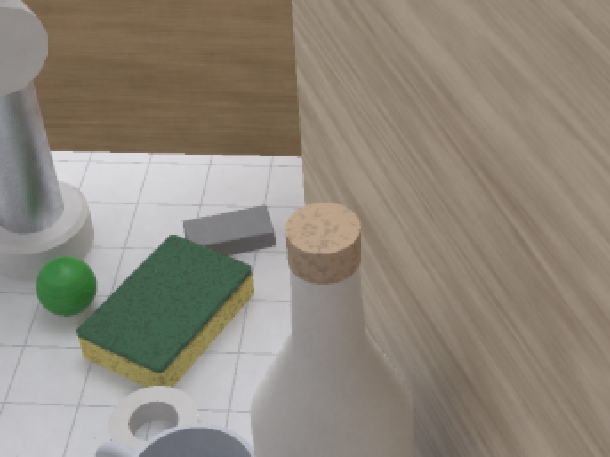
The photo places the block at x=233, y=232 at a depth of 885 mm.
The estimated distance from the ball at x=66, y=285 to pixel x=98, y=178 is 161 mm.
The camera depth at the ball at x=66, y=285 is 823 mm.
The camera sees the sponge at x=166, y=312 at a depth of 810 mm.
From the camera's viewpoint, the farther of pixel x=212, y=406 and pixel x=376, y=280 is pixel x=212, y=406.
